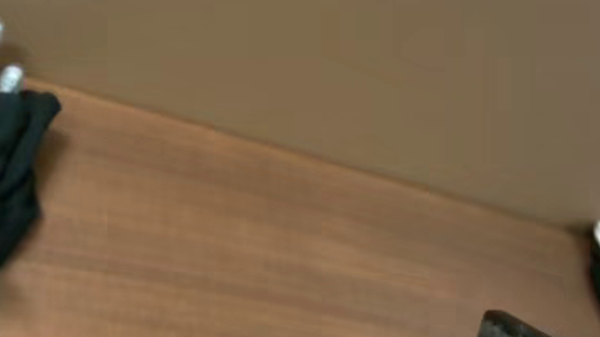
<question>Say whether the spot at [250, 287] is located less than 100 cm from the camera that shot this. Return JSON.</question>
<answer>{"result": true}</answer>
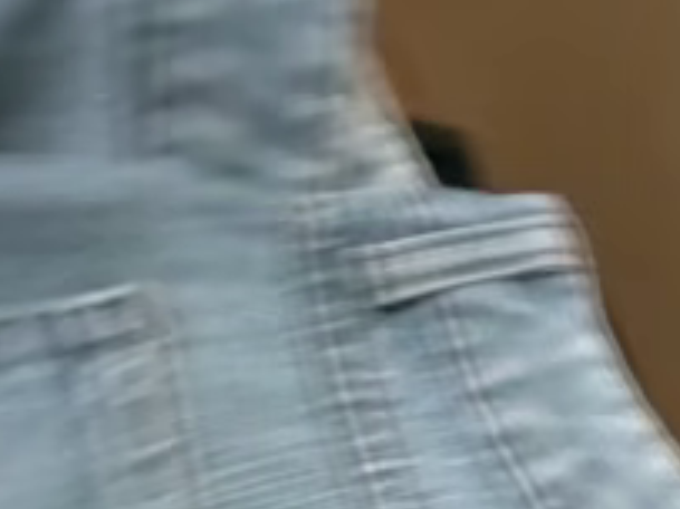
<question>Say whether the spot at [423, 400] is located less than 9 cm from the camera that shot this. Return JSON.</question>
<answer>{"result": false}</answer>
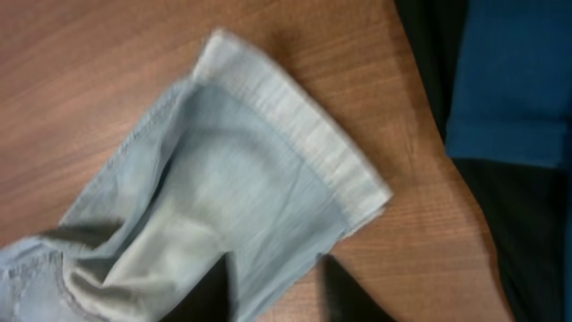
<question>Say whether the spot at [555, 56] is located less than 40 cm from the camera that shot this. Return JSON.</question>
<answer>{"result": true}</answer>
